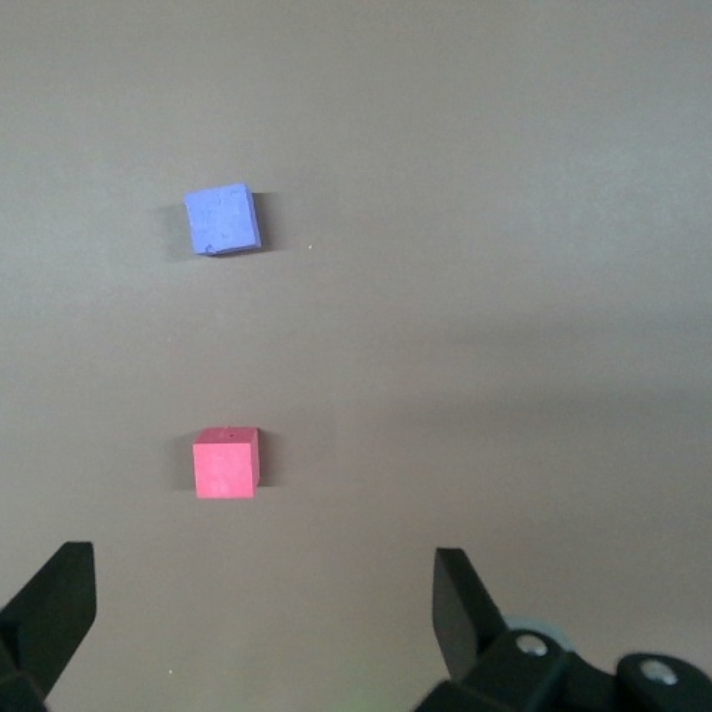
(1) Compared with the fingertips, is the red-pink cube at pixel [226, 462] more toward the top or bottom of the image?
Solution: top
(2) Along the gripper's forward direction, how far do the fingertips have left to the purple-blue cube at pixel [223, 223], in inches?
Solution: about 16.1 inches
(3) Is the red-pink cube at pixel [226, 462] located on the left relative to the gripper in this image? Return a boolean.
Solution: true
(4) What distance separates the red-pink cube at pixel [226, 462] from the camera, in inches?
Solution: about 23.4 inches
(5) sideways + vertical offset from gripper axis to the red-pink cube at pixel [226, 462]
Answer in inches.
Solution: left: 2.7 inches / down: 3.1 inches
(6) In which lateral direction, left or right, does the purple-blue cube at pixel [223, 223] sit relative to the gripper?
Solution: left
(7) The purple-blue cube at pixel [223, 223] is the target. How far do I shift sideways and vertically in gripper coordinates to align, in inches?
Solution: left: 2.6 inches / up: 6.4 inches
